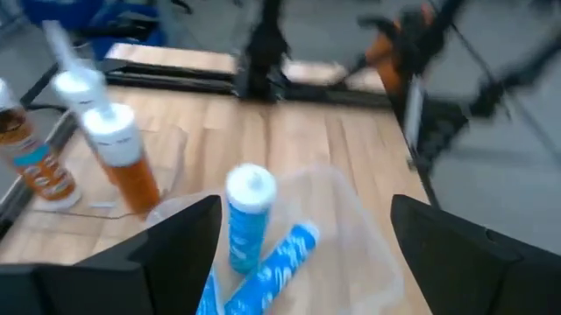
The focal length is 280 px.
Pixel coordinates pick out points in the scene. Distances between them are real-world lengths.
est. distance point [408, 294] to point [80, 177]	59.5 centimetres.
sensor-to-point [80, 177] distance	50.3 centimetres.
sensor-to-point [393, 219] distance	10.8 centimetres.
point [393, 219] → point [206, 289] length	31.8 centimetres.
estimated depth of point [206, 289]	35.7 centimetres.
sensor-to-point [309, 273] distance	45.0 centimetres.
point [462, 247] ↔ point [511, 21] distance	515.4 centimetres.
